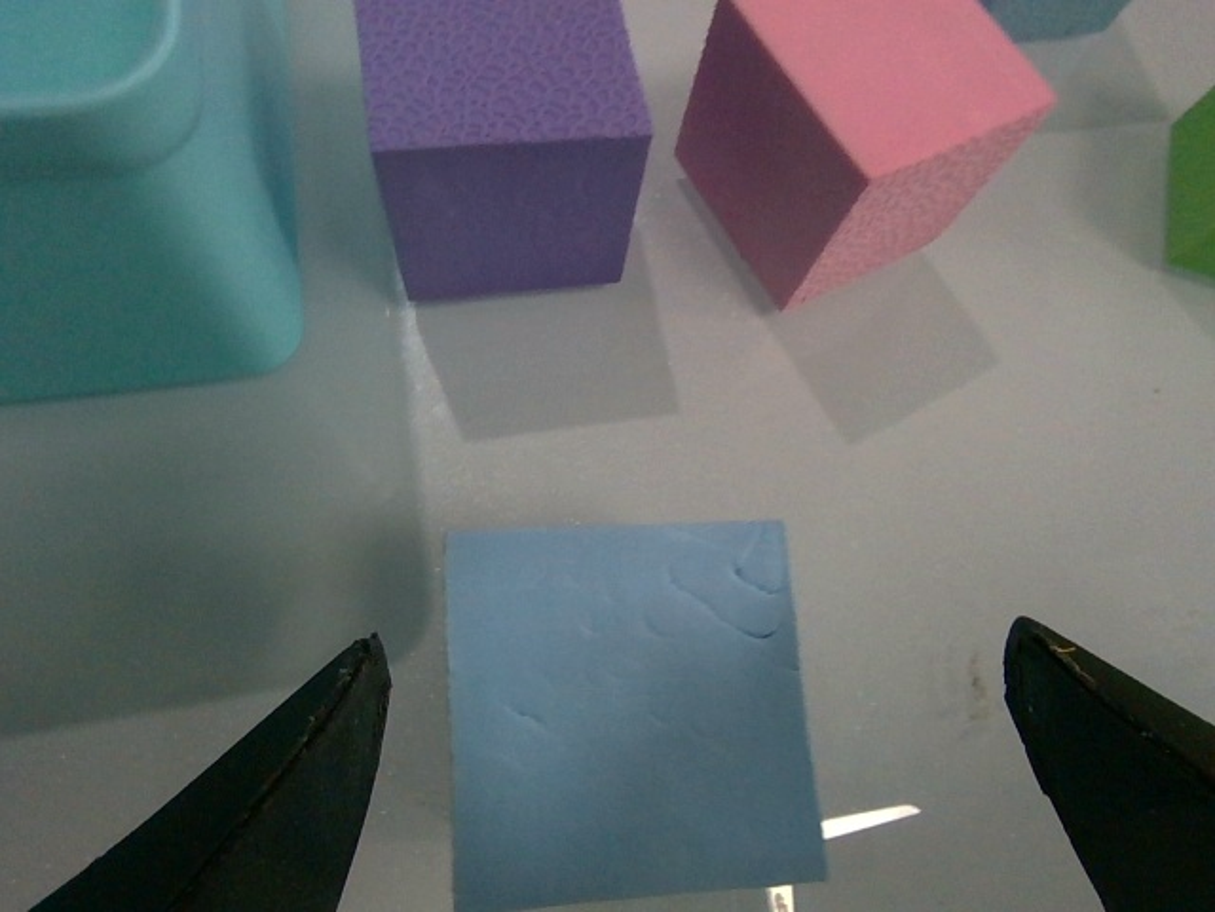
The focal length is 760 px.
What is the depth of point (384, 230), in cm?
21.8
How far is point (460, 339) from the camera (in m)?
0.21
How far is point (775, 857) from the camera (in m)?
0.12
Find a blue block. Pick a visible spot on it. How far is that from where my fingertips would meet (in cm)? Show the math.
Where the fingertips would meet: pixel (673, 626), depth ≈ 10.2 cm
Blue block: pixel (631, 745), depth ≈ 12.0 cm
Forward = object depth − fingertip depth = 12.0 − 10.2 = 1.8 cm
Right of the fingertips ≈ -0.5 cm
Down from the fingertips ≈ 2.3 cm
Distance = √(forward² + right² + down²) = √(1.8² + (-0.5)² + 2.3²) = 3.0 cm
